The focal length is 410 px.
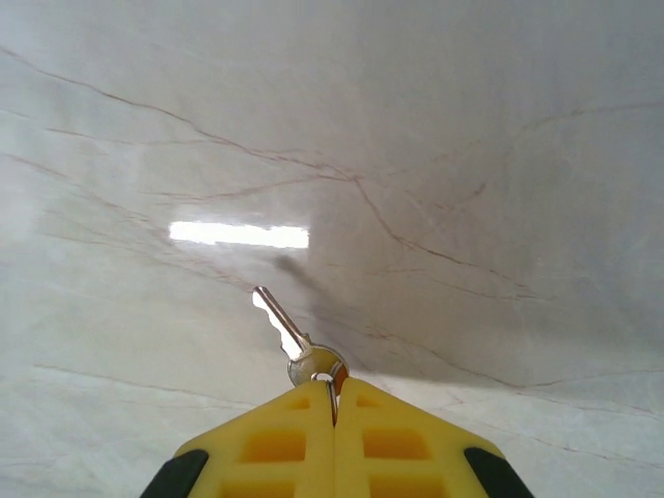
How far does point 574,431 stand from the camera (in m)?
0.098

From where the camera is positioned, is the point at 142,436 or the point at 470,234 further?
the point at 142,436

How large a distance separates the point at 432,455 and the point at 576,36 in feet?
0.227

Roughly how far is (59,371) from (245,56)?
11.6cm

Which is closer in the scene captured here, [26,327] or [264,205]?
[264,205]

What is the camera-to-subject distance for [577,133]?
0.069 meters

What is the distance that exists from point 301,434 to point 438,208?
0.049 metres

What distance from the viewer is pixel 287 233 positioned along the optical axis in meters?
0.090

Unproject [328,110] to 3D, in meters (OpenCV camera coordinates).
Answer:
(0.000, -0.026, 0.076)

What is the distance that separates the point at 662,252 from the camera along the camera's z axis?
0.247ft

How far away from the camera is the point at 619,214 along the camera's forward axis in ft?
0.242

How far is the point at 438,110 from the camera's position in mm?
72

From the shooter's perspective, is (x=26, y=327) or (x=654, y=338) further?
(x=26, y=327)

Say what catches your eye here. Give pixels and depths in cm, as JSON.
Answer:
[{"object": "silver key", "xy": [282, 328], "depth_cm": 9.7}]

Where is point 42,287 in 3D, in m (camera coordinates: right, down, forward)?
(-0.080, 0.011, 0.114)

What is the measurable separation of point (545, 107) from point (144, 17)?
74 millimetres

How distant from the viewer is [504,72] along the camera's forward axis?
0.222ft

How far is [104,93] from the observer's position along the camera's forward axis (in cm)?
8.4
